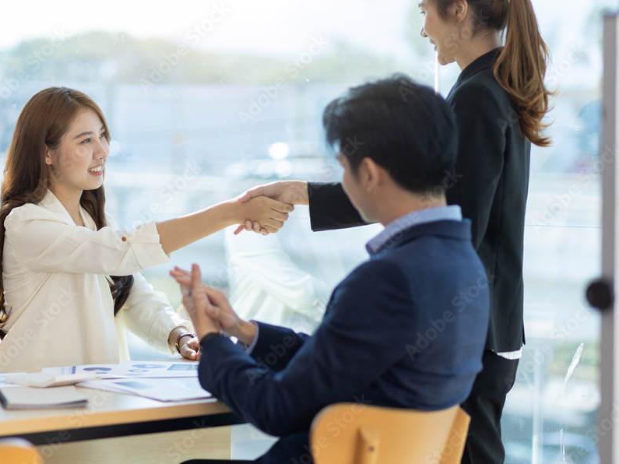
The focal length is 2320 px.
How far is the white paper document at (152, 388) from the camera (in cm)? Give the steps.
Edge pixels: (78, 385), (200, 385)
True size ≈ 25.7 cm
Size in pixels = 200 − 78 = 122 px
Distance = focal length × true size ÷ size in pixels = 2320 × 25.7 ÷ 122 = 488.7 cm
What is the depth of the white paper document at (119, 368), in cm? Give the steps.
Edge pixels: (43, 370), (197, 368)
True size ≈ 34.1 cm
Size in pixels = √((197 − 43)² + (370 − 368)²) = 154 px
Distance = focal length × true size ÷ size in pixels = 2320 × 34.1 ÷ 154 = 513.7 cm
